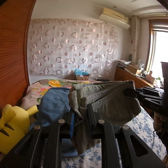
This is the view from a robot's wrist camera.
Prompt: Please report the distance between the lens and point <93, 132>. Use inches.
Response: 2.5 in

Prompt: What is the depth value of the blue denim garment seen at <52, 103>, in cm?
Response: 22.4 cm

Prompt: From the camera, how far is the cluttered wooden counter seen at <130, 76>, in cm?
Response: 161.6 cm

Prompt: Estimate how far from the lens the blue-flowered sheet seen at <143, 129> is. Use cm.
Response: 27.7 cm

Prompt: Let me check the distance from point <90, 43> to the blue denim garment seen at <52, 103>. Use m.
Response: 1.811 m

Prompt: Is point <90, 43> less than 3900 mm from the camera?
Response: yes

